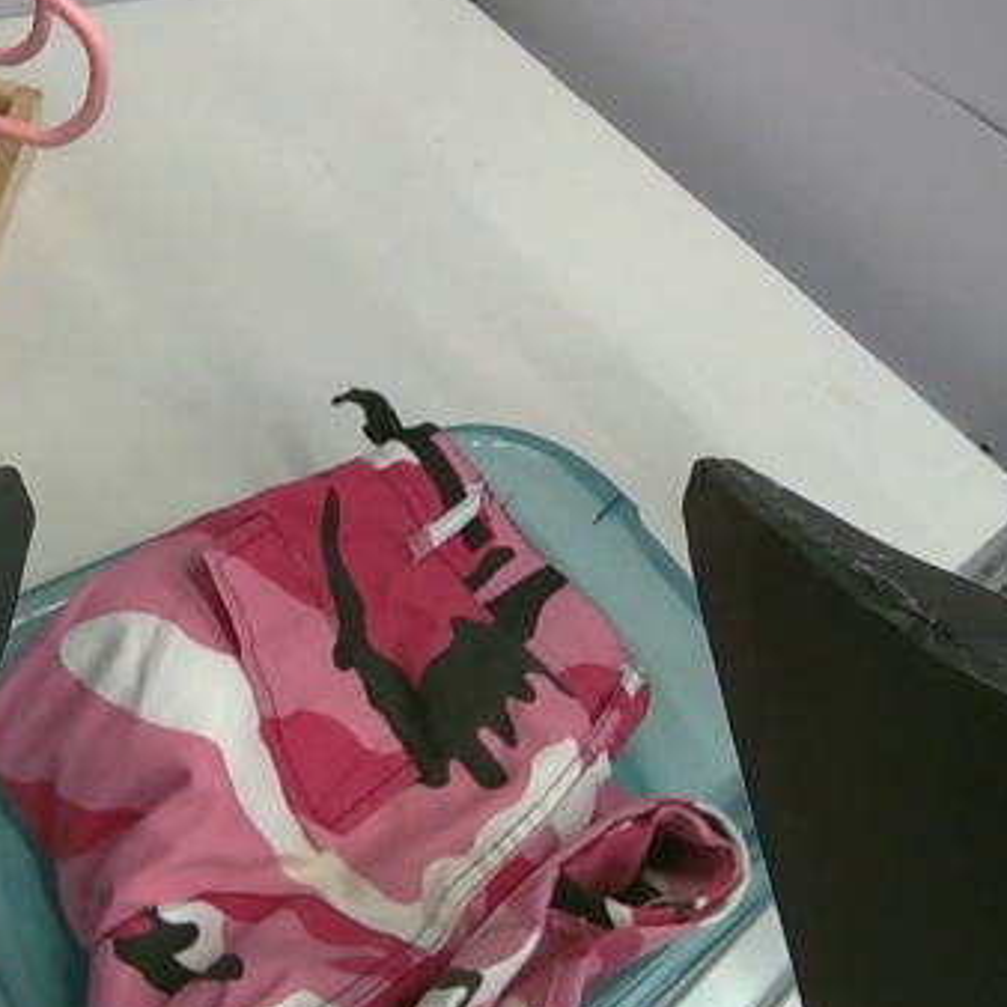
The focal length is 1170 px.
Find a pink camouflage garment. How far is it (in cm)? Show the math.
Location: (305, 752)
Edge pixels: (90, 979), (602, 614)
Size in the image = √((602 - 90)² + (979 - 614)²) = 629 px
Actual size ≈ 26.6 cm
Distance = focal length × actual size / size in the image = 1170 × 26.6 / 629 = 49.5 cm
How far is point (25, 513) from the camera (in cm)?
15.0
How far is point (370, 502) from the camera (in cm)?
52.8
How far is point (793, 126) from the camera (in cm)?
96.0
